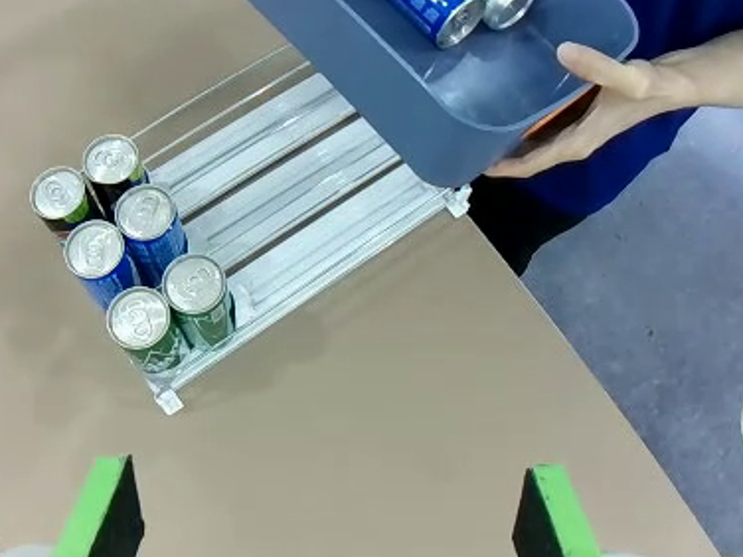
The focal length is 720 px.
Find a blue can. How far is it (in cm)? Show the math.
Location: (149, 222)
Endpoints: (127, 244), (181, 224)
Size in pixels = sqrt((181 - 127)^2 + (244 - 224)^2) = 58 px
Real size ≈ 4.8 cm
Depth = focal length * real size / size in pixels = 720 * 4.8 / 58 = 59.6 cm
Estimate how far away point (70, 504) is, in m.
0.637
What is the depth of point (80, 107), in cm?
78.1
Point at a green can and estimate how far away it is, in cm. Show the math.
Location: (196, 293)
Endpoints: (175, 312), (227, 288)
Size in pixels = sqrt((227 - 175)^2 + (312 - 288)^2) = 57 px
Real size ≈ 4.6 cm
Depth = focal length * real size / size in pixels = 720 * 4.6 / 57 = 58.1 cm
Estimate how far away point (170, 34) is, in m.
0.818
